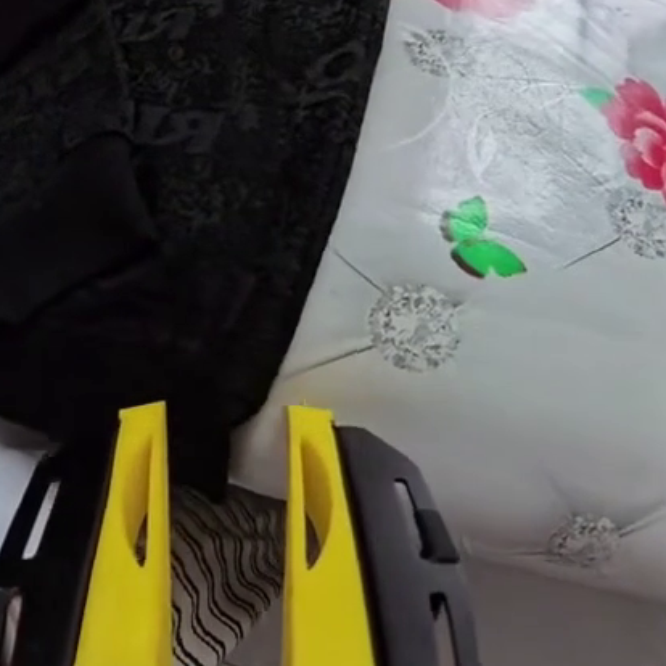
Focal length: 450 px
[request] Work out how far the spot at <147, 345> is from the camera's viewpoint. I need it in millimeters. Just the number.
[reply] 204
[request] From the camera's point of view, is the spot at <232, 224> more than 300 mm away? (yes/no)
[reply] no
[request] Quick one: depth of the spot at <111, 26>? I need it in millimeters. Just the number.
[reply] 255
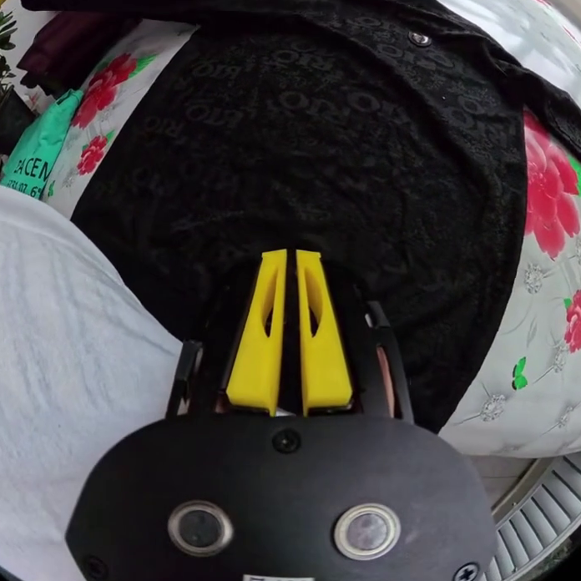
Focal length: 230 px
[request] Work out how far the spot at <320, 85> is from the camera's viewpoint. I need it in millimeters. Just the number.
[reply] 228
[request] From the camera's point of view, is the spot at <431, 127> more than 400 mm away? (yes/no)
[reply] no
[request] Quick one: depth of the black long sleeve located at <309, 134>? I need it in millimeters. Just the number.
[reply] 233
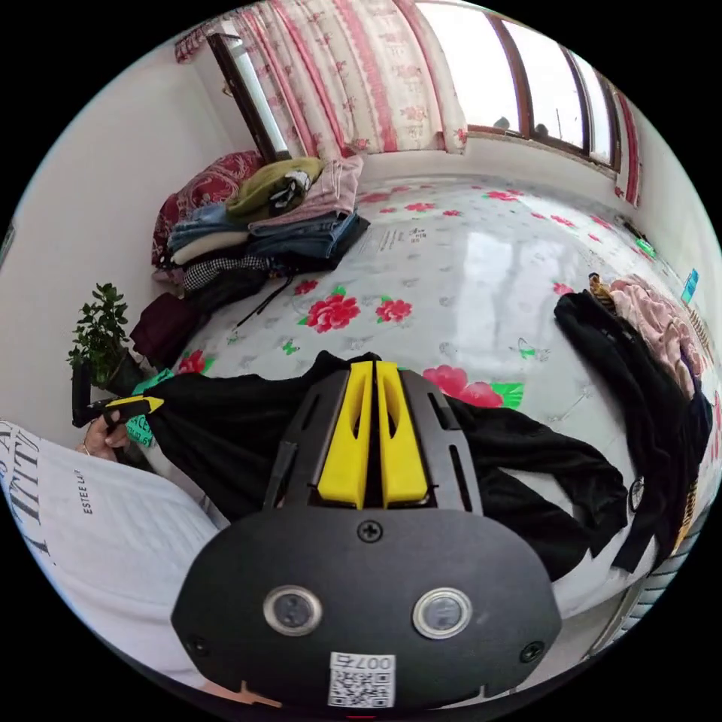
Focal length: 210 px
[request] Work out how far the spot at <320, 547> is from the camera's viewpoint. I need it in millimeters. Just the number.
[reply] 41
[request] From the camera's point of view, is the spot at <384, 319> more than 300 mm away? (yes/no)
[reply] yes
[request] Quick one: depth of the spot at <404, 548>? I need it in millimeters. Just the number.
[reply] 40
